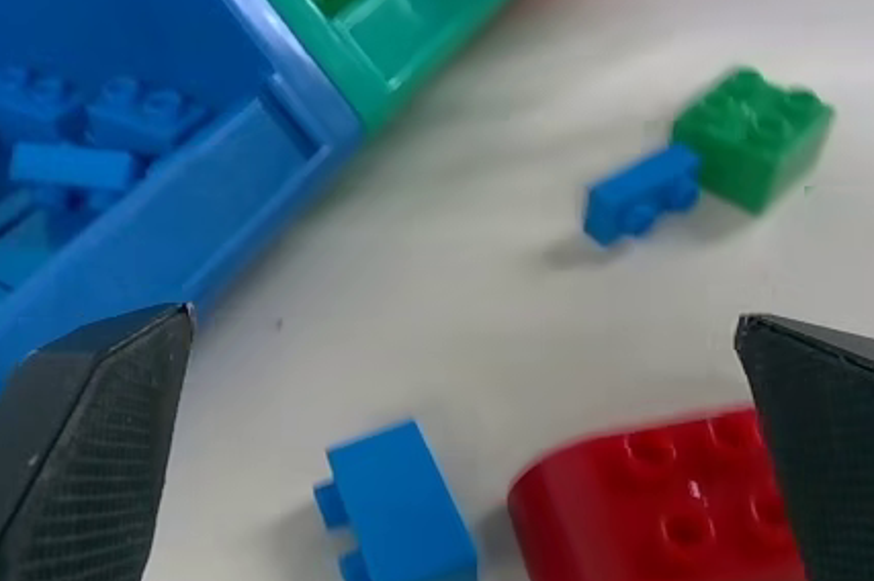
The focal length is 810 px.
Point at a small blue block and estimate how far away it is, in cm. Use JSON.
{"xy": [400, 520], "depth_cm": 14.7}
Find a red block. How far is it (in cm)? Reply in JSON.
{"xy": [666, 520], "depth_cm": 13.5}
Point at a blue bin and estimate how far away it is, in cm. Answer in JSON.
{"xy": [127, 213], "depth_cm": 16.6}
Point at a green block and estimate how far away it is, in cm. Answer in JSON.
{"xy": [754, 136], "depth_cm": 20.8}
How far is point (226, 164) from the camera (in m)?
0.182
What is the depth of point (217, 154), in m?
0.181
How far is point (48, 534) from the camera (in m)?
0.063
